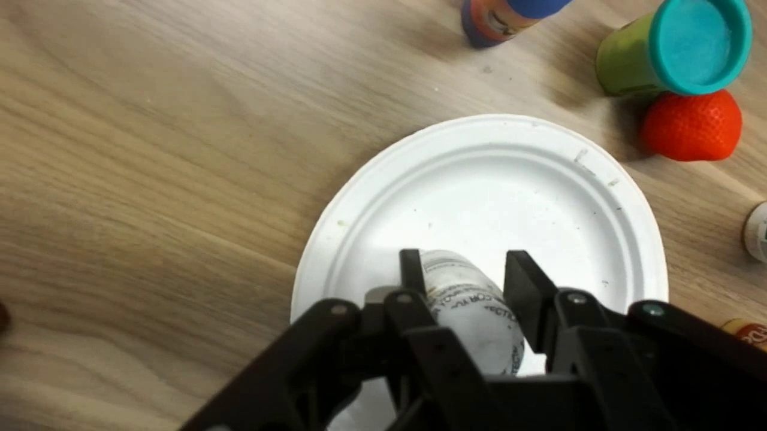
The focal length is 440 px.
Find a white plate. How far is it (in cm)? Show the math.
Pixel: (534, 215)
Edges: (317, 220), (651, 210)
Size in pixels = √((651 − 317)² + (220 − 210)²) = 334 px
Actual size ≈ 18.6 cm
Distance from the camera = focal length × actual size ÷ size in pixels = 440 × 18.6 ÷ 334 = 24.5 cm
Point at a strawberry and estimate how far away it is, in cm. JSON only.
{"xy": [695, 127], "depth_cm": 22.8}
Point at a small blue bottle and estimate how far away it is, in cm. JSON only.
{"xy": [493, 21], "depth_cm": 20.8}
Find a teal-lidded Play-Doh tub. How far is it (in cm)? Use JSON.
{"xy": [695, 44], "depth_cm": 20.7}
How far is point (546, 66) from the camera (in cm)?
24.9
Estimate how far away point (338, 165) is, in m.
0.24
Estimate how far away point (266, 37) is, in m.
0.22
